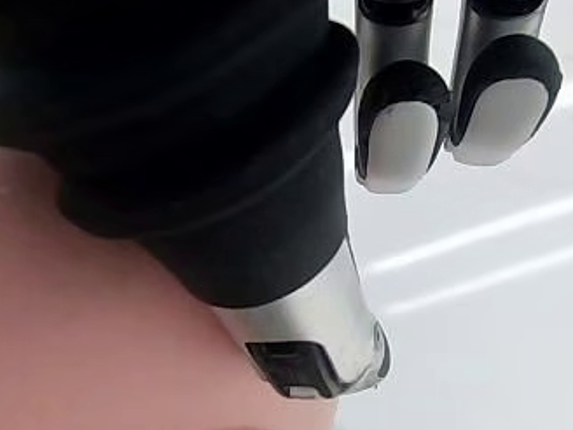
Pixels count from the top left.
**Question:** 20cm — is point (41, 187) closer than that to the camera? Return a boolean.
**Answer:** true

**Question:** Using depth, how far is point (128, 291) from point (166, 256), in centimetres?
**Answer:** ~1.8cm

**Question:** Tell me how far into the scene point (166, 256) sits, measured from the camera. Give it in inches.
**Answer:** ~2.9in

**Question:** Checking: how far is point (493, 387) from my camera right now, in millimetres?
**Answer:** ~472mm

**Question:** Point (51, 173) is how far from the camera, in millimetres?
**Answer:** ~76mm

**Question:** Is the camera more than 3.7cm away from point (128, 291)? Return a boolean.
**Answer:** true

